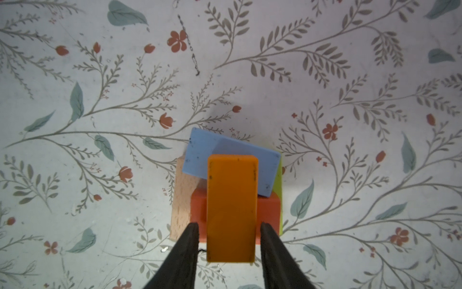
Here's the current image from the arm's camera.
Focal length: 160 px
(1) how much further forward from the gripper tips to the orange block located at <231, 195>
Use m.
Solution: 0.006 m
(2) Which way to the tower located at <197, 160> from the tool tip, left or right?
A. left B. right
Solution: A
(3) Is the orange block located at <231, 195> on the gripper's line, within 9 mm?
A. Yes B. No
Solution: B
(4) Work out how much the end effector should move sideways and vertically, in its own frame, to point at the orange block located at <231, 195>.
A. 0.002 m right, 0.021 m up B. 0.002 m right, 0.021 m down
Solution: A
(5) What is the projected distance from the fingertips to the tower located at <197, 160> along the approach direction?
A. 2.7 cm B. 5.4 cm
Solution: A
